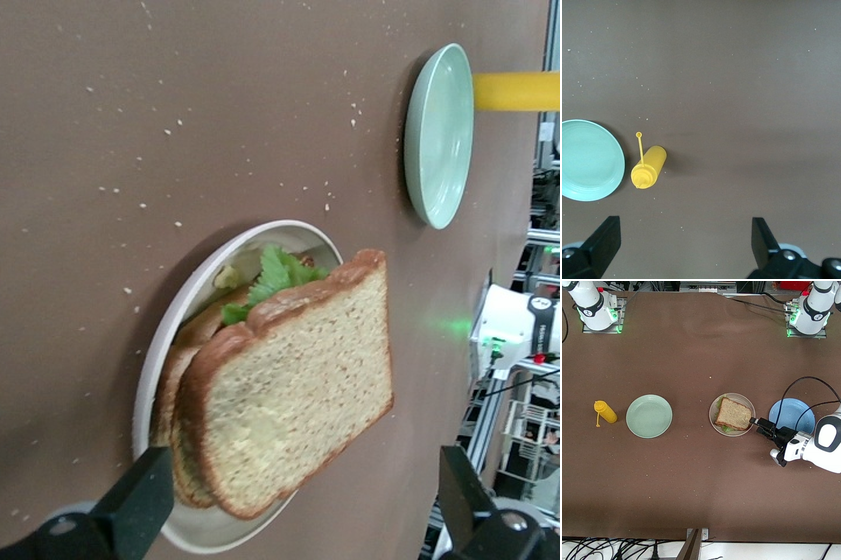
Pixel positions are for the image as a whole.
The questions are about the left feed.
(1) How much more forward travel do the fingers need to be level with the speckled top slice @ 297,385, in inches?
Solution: I'd say 3.3 in.
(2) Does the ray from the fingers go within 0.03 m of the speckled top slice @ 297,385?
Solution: yes
